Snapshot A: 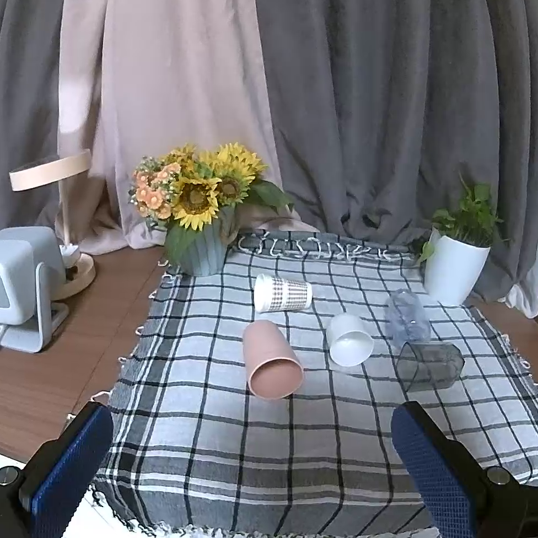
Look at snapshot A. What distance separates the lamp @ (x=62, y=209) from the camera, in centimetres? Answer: About 71.1 centimeters
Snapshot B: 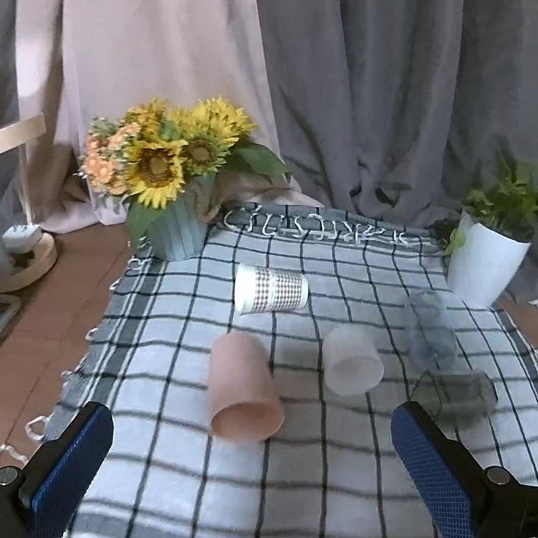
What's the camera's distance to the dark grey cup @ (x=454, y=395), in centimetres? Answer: About 31.0 centimeters
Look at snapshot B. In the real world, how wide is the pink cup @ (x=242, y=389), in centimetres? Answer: About 6.7 centimeters
